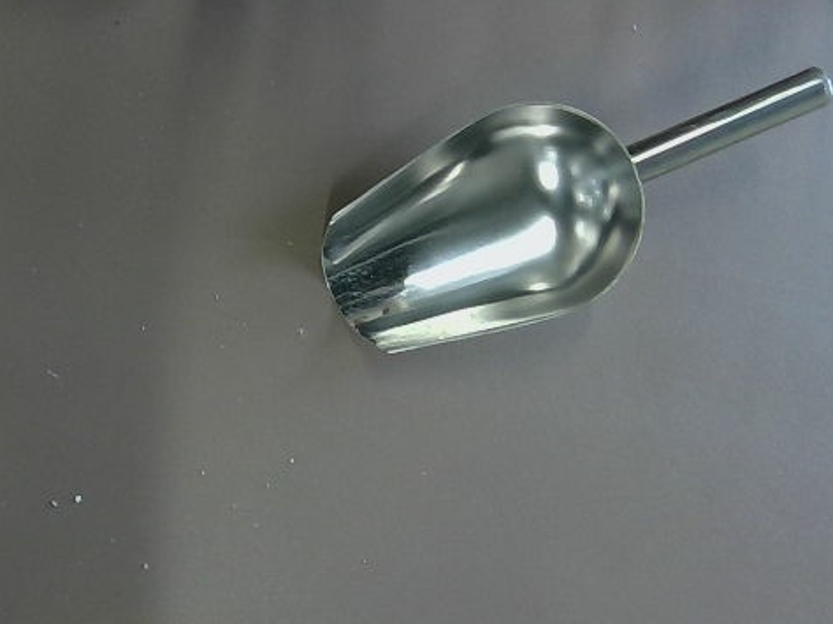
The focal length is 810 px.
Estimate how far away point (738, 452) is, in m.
0.417
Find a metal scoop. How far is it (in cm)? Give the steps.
Pixel: (508, 224)
Endpoints: (345, 315), (723, 105)
Size in the image = √((723 - 345)² + (315 - 105)²) = 432 px
Actual size ≈ 20.0 cm
Distance from the camera = focal length × actual size / size in the image = 810 × 20.0 / 432 = 37.5 cm
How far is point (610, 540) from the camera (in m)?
0.411
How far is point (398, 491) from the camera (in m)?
0.400
